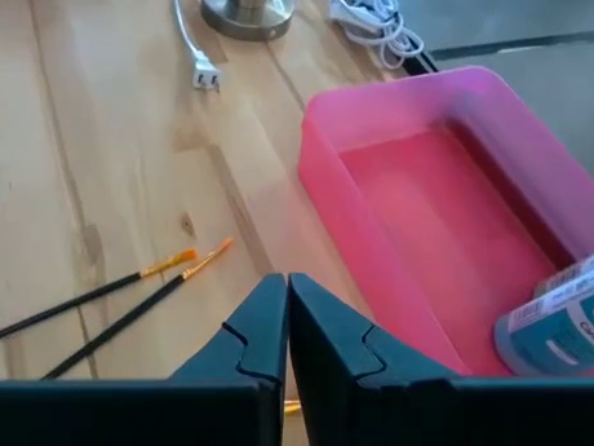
Looking through the camera, the point at <181, 198> is about 31.2 cm away.
The image puts the point at <452, 107> at a depth of 40.1 cm.
The camera's distance to the point at <220, 60> comes out to 40.1 cm.
The point at <181, 198> and the point at <287, 225> are 8.3 cm apart.
